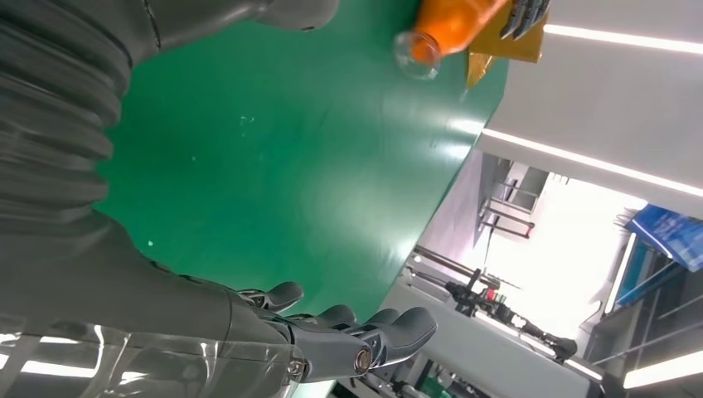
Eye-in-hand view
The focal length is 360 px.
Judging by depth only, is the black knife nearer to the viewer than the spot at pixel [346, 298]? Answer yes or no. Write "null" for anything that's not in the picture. null
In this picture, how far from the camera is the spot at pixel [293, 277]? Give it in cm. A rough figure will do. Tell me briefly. 47cm from the camera.
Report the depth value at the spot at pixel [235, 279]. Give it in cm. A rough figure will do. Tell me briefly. About 37cm.
